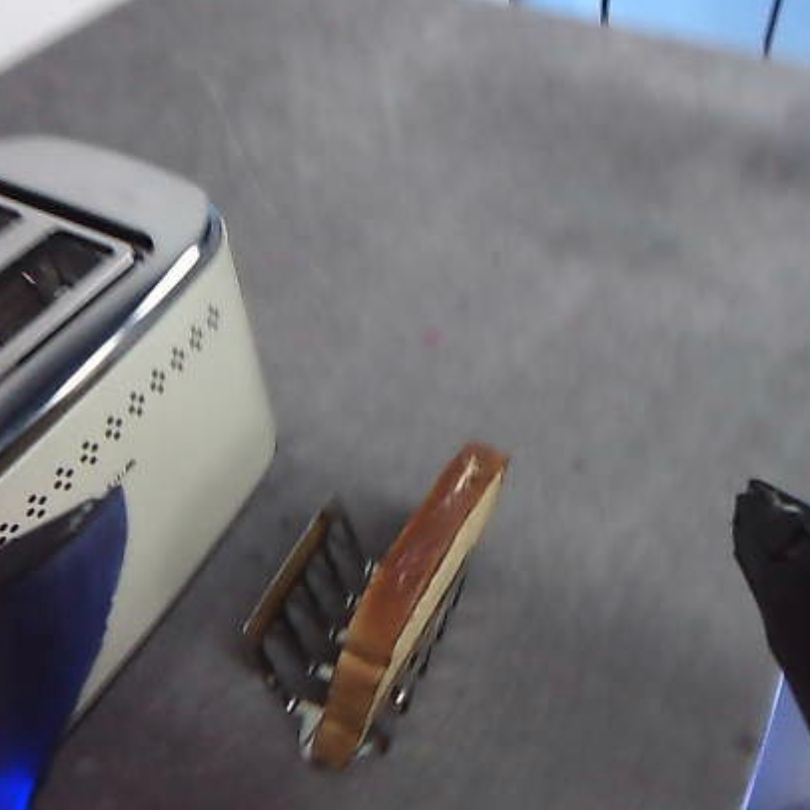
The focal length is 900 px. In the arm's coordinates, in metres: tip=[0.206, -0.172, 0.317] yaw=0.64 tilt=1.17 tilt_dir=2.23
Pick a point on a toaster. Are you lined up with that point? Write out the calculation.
Toaster: at (164, 394)
Spot straight below the gripper: below the image
Gap right in the image ≈ -0.123 m
Gap up in the image ≈ 0.180 m
Image right, in the arm's axes = (cos(yaw), sin(yaw)) = (cos(0.64), sin(0.64)) = (0.802, 0.597)
Image up, in the arm's axes = (-sin(yaw), cos(yaw)) = (-0.597, 0.802)
Move = gap right × image right + gap up × image up = -0.123 × (0.802, 0.597) + 0.180 × (-0.597, 0.802) = (-0.206, 0.071) m
Goal = tip + move = (0.206, -0.172) + (-0.206, 0.071) = (0.000, -0.101) m
Length of the move = √((-0.206)² + 0.071²) = 0.218 m
Lined up (within 0.02 m)? 0.218 ≥ 0.02, so no
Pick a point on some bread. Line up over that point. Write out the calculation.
Bread: at (417, 581)
Spot straight below the gripper: below the image
Gap right in the image ≈ -0.016 m
Gap up in the image ≈ 0.087 m
Image right, in the arm's axes = (cos(yaw), sin(yaw)) = (cos(0.64), sin(0.64)) = (0.802, 0.597)
Image up, in the arm's axes = (-sin(yaw), cos(yaw)) = (-0.597, 0.802)
Move = gap right × image right + gap up × image up = -0.016 × (0.802, 0.597) + 0.087 × (-0.597, 0.802) = (-0.065, 0.060) m
Goal = tip + move = (0.206, -0.172) + (-0.065, 0.060) = (0.141, -0.112) m
Length of the move = √((-0.065)² + 0.060²) = 0.088 m
Lined up already (within 0.02 m)? 0.088 ≥ 0.02, so no
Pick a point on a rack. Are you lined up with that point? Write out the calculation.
Rack: at (306, 601)
Spot straight below the gripper: below the image
Gap right in the image ≈ -0.084 m
Gap up in the image ≈ 0.161 m
Image right, in the arm's axes = (cos(yaw), sin(yaw)) = (cos(0.64), sin(0.64)) = (0.802, 0.597)
Image up, in the arm's axes = (-sin(yaw), cos(yaw)) = (-0.597, 0.802)
Move = gap right × image right + gap up × image up = -0.084 × (0.802, 0.597) + 0.161 × (-0.597, 0.802) = (-0.163, 0.079) m
Goal = tip + move = (0.206, -0.172) + (-0.163, 0.079) = (0.043, -0.093) m
Length of the move = √((-0.163)² + 0.079²) = 0.181 m
Lined up (within 0.02 m)? 0.181 ≥ 0.02, so no
